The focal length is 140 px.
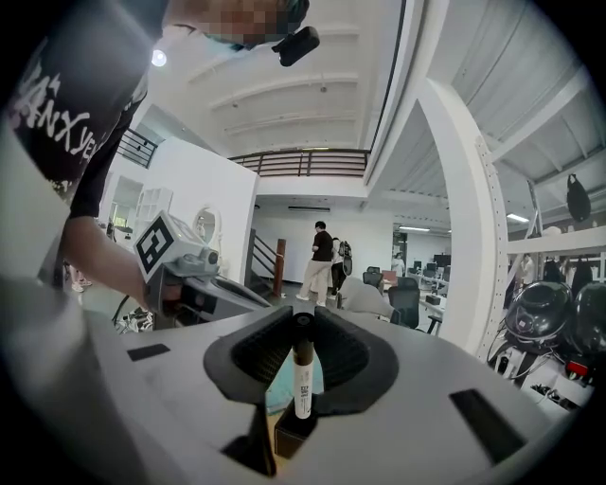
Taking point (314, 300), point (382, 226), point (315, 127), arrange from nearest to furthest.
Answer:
point (314, 300) < point (382, 226) < point (315, 127)

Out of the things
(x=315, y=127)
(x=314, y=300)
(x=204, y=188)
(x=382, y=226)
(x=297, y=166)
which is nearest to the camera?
(x=204, y=188)

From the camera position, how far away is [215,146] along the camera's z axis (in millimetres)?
5370

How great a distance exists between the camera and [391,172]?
1.93 meters

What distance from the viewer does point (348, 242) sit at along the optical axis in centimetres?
408.4

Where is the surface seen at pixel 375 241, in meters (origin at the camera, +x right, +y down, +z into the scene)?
(2.070, 0.062, 3.939)

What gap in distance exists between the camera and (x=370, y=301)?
1267 mm

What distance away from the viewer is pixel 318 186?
10.468 feet

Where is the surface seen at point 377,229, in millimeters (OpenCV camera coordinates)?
(2149, -275, 3966)

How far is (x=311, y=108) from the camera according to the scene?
419.4cm

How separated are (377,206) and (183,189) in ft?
15.84

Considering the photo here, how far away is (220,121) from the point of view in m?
4.77

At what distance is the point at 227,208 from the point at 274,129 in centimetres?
576.2

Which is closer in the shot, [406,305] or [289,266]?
[406,305]

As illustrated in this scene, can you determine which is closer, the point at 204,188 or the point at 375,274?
the point at 204,188

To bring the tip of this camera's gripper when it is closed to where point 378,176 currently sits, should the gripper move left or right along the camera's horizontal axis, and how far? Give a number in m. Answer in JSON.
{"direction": "right", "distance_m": 1.242}

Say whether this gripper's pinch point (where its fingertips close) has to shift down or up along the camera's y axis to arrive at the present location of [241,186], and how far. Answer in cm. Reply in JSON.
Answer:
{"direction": "up", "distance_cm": 78.7}

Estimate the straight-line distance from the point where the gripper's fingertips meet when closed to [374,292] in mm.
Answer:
1476

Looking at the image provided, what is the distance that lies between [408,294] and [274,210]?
4.26m

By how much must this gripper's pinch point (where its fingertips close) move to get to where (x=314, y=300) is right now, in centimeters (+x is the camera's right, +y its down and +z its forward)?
(23.6, 136.6, 301.1)

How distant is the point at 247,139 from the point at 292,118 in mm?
2734

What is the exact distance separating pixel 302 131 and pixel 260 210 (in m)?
4.09

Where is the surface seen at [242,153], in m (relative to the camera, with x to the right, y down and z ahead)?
(-3.544, -4.868, 7.093)

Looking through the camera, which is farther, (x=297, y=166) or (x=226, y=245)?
(x=297, y=166)

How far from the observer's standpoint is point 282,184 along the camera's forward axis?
11.144ft

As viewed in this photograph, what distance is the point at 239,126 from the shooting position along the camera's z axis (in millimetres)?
5166

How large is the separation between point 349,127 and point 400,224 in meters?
4.35
